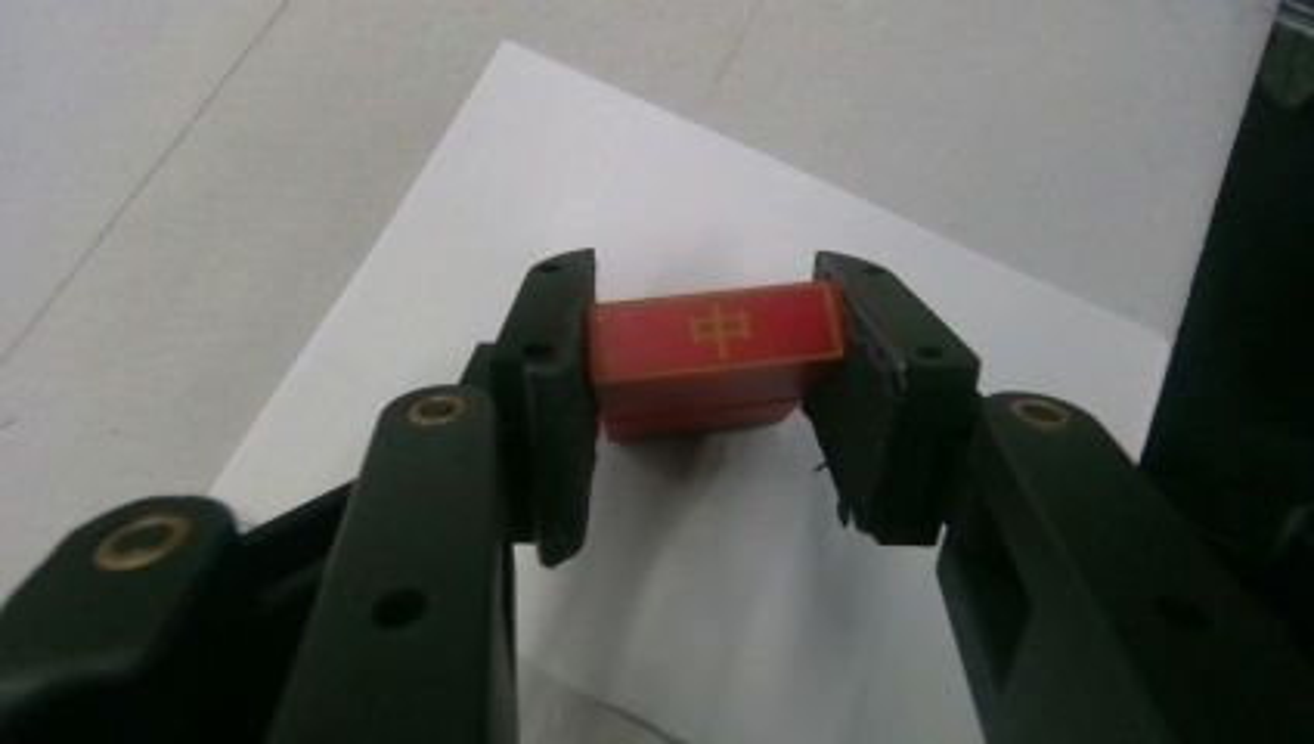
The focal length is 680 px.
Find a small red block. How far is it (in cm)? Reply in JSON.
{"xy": [714, 364], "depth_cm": 9.1}
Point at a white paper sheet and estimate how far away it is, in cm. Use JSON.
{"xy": [683, 606], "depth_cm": 11.8}
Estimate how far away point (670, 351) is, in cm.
9.0
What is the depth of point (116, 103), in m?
0.138
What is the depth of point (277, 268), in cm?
13.1
